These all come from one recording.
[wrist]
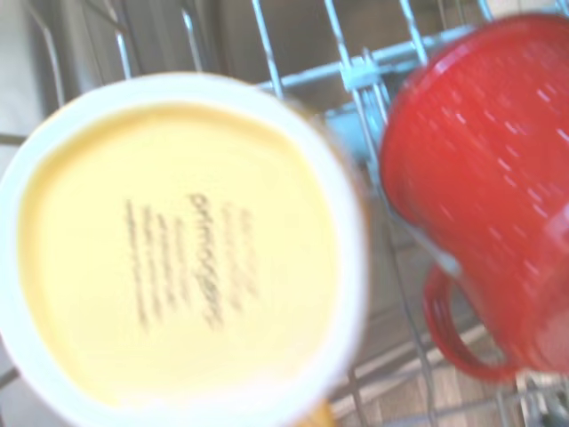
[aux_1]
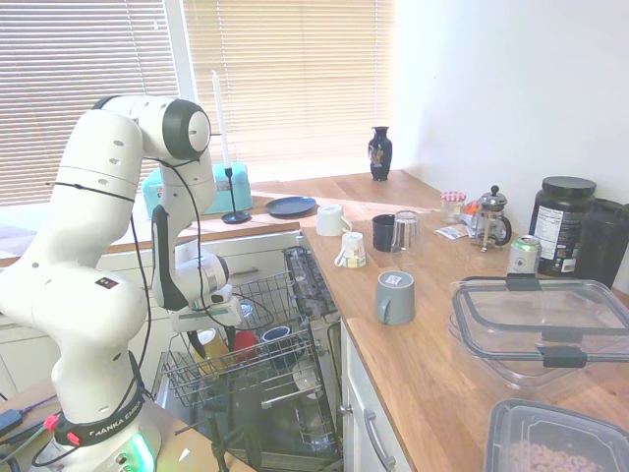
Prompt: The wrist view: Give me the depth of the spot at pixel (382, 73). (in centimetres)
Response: 25.3 centimeters

